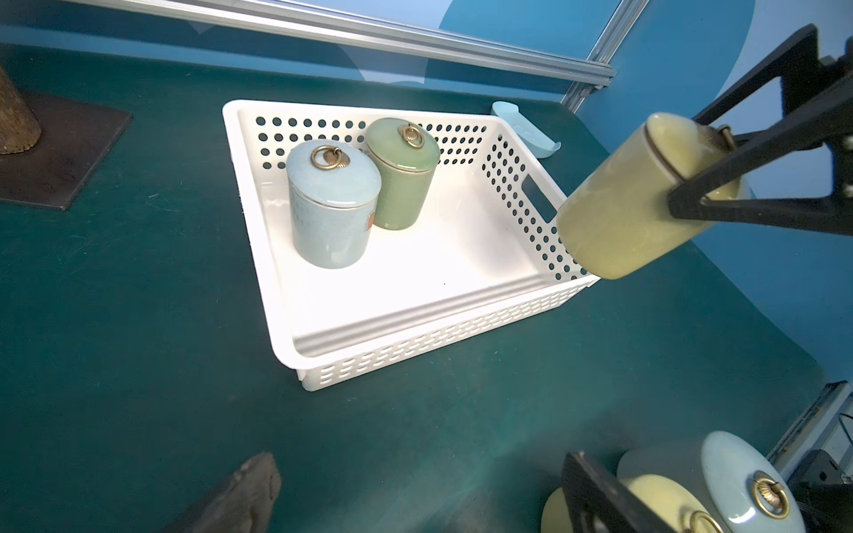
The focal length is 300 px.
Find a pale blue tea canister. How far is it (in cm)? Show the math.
Position in the image: (333, 176)
Edges: (290, 207), (376, 199)
Span in pixels = √((376 - 290)² + (207 - 199)²) = 86 px
True span ≈ 7.2 cm
Distance = focal length · true span / span in pixels = 300 · 7.2 / 86 = 25.1 cm
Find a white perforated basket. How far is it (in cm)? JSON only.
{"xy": [448, 278], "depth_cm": 33.7}
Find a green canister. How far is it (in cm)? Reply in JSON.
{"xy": [404, 154], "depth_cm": 28.6}
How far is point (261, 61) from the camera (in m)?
0.434
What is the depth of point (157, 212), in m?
0.281
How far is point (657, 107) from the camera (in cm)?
61.1
